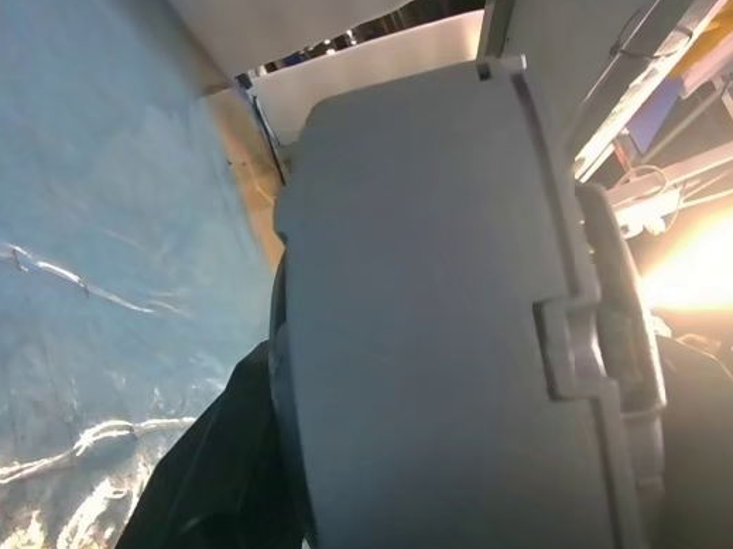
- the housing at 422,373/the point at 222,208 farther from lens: the point at 222,208
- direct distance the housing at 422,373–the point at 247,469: 2.4 centimeters
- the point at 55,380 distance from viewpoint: 18.2 centimeters
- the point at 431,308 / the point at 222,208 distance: 45.8 centimeters
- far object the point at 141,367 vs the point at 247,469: the point at 141,367
